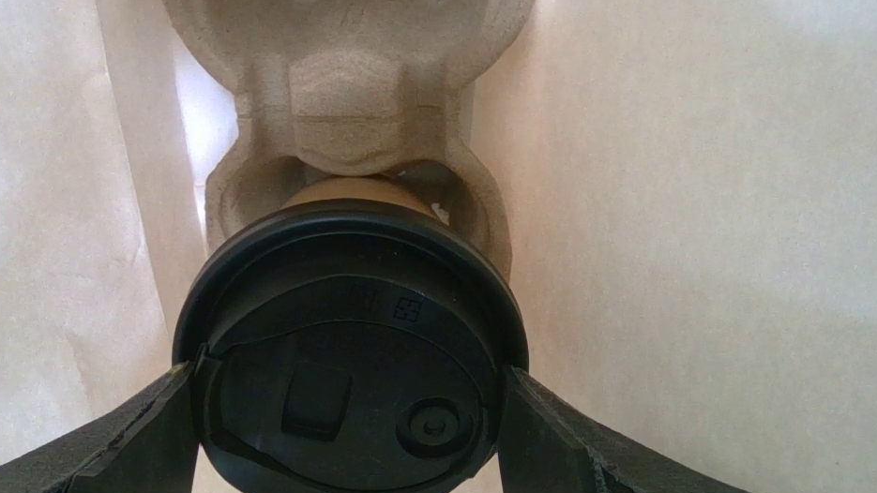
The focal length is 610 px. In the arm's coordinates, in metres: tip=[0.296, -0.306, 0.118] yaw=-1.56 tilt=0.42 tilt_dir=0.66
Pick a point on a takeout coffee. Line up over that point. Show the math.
Takeout coffee: pixel (350, 360)
Where the gripper would land: (352, 386)
Gap right in the image ≈ 0.002 m
Gap up in the image ≈ 0.016 m
Image right, in the arm's axes = (cos(yaw), sin(yaw)) = (cos(-1.56), sin(-1.56)) = (0.011, -1.000)
Image up, in the arm's axes = (-sin(yaw), cos(yaw)) = (1.000, 0.011)
Move = gap right × image right + gap up × image up = 0.002 × (0.011, -1.000) + 0.016 × (1.000, 0.011) = (0.016, -0.002) m
Goal = tip + move = (0.296, -0.306) + (0.016, -0.002) = (0.312, -0.308) m
Distance to move = √(0.016² + (-0.002)²) = 0.016 m
Lined up already (within 0.02 m)? 0.016 < 0.02, so yes
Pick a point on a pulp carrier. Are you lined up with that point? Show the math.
Pulp carrier: pixel (354, 51)
Where the gripper would land: (352, 386)
Gap right in the image ≈ -0.021 m
Gap up in the image ≈ 0.066 m
Image right, in the arm's axes = (cos(yaw), sin(yaw)) = (cos(-1.56), sin(-1.56)) = (0.011, -1.000)
Image up, in the arm's axes = (-sin(yaw), cos(yaw)) = (1.000, 0.011)
Move = gap right × image right + gap up × image up = -0.021 × (0.011, -1.000) + 0.066 × (1.000, 0.011) = (0.066, 0.022) m
Goal = tip + move = (0.296, -0.306) + (0.066, 0.022) = (0.362, -0.284) m
Distance to move = √(0.066² + 0.022²) = 0.070 m
Lined up (within 0.02 m)? 0.070 ≥ 0.02, so no
